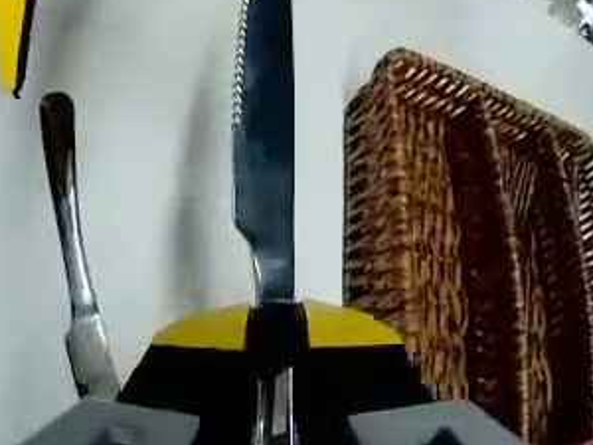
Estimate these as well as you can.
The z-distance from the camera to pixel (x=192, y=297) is 18.7 centimeters.
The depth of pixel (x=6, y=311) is 14.4 centimeters.
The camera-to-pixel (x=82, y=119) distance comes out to 19.0 centimeters.
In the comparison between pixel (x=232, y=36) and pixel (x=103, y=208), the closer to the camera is pixel (x=103, y=208).
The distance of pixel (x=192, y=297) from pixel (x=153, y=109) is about 10.2 centimeters.
